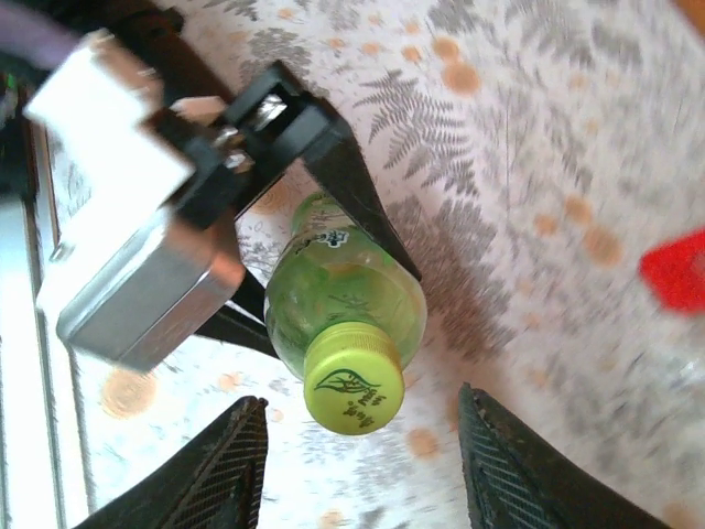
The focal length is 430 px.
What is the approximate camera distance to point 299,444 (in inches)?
11.71

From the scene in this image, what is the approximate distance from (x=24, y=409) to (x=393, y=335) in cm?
27.3

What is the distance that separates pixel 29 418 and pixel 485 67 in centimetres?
49.7

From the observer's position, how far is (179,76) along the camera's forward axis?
15.0 cm

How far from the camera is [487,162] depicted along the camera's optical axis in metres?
0.404

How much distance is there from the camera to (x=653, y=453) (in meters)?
0.326

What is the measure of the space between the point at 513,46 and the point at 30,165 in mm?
476

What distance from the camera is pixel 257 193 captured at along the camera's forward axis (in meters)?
0.150

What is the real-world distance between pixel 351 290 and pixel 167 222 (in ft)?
0.236

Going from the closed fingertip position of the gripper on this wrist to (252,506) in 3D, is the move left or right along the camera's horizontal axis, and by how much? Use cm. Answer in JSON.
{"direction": "left", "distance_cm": 2.2}

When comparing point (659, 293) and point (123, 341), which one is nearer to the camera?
point (123, 341)

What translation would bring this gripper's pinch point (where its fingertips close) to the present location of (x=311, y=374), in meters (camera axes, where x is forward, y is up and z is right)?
(0.023, 0.003, -0.014)

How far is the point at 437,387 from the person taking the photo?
0.324 metres

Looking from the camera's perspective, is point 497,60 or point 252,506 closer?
point 252,506

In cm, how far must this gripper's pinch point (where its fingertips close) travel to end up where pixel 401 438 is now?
23.2

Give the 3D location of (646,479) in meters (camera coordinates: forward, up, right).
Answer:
(0.318, -0.158, 0.219)

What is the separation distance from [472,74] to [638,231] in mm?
224

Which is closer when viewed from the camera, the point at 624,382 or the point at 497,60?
the point at 624,382

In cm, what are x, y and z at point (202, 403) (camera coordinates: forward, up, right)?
(29.9, -9.5, -10.7)

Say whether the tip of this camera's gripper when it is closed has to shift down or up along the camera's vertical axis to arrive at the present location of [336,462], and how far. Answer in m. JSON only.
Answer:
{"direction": "down", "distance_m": 0.102}

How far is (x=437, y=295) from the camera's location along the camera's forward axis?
13.77 inches

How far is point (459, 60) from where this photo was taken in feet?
1.464

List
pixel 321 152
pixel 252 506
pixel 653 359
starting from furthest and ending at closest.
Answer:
pixel 653 359 > pixel 321 152 > pixel 252 506

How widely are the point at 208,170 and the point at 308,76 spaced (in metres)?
0.361

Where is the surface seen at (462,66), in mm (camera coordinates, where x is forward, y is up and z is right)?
(443, 210, 112)

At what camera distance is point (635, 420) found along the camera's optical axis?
33.3 centimetres

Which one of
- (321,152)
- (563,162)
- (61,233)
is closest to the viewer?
(321,152)
